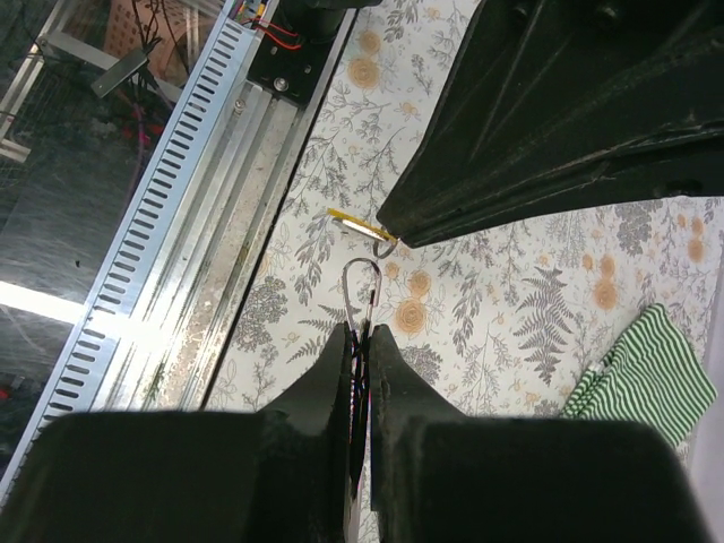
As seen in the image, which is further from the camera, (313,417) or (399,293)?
(399,293)

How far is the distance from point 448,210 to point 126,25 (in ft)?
1.512

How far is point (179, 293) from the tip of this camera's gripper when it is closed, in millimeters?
333

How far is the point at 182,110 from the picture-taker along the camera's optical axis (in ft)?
1.449

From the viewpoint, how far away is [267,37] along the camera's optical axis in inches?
18.52

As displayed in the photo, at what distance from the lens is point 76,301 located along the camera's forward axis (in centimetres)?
39.6

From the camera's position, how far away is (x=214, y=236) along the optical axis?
0.445 meters

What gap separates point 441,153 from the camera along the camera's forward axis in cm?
13.5

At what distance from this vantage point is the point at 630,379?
2.028 ft

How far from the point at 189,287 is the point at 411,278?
243 millimetres

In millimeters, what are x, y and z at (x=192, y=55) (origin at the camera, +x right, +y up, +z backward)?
(-178, 227, -451)

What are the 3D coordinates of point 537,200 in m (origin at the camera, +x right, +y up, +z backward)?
(0.046, 0.021, -0.119)

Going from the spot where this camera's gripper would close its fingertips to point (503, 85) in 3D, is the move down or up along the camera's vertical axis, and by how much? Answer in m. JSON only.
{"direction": "up", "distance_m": 0.070}

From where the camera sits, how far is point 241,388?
0.444 meters

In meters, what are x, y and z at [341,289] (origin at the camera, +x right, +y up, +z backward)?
(-0.027, -0.014, -0.489)

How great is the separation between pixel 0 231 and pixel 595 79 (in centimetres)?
46.3

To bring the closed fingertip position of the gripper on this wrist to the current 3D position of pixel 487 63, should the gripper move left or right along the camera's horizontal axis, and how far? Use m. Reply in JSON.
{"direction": "right", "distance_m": 0.037}

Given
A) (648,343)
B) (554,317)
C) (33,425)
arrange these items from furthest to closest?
1. (648,343)
2. (554,317)
3. (33,425)

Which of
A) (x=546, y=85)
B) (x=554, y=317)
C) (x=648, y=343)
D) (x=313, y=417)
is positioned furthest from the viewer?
(x=648, y=343)

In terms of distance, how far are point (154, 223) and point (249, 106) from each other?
0.515ft

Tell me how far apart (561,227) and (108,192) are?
55.0 cm

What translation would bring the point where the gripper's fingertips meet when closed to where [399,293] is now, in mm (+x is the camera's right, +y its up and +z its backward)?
(40, -1, -365)

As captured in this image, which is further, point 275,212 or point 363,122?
point 363,122

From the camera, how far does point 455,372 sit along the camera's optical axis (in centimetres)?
53.3

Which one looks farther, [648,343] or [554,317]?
[648,343]

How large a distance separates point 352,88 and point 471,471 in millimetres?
533

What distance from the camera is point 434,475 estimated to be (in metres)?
0.032
